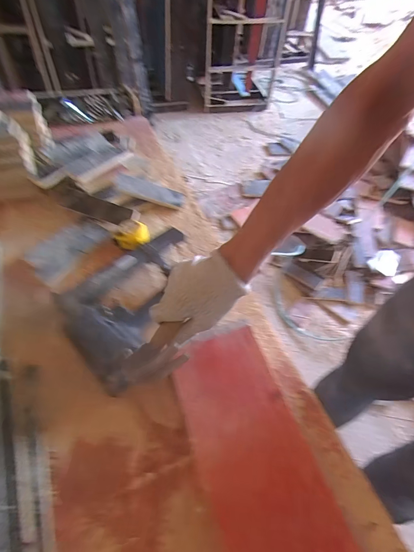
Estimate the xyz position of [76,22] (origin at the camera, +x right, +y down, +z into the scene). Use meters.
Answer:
(-0.626, -1.218, 1.428)

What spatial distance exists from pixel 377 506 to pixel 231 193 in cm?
160.3

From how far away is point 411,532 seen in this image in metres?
0.916

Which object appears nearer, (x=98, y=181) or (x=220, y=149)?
(x=98, y=181)

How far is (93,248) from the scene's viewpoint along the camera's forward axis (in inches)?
25.70

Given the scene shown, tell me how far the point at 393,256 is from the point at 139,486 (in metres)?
1.594

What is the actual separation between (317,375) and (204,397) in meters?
0.874

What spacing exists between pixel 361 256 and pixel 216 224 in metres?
0.779

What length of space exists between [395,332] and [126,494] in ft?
1.688

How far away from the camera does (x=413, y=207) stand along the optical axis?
5.603 feet

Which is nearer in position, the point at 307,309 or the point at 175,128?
the point at 307,309

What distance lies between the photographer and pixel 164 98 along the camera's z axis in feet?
7.631

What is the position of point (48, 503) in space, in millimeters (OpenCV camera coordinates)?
(-211, 303, 397)

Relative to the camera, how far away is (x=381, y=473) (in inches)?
29.73

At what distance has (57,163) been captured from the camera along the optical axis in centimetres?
71.2

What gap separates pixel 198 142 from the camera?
2038mm

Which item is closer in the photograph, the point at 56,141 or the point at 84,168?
the point at 84,168

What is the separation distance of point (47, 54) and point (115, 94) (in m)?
0.881

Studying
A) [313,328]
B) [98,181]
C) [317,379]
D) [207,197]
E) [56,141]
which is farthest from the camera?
[207,197]

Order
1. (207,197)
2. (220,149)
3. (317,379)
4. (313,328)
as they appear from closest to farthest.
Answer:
(317,379) → (313,328) → (207,197) → (220,149)

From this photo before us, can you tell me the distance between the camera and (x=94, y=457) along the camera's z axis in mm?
437

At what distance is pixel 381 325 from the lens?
0.572 m

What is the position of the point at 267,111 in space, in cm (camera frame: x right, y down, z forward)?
(48.3, -130.5, 236.9)
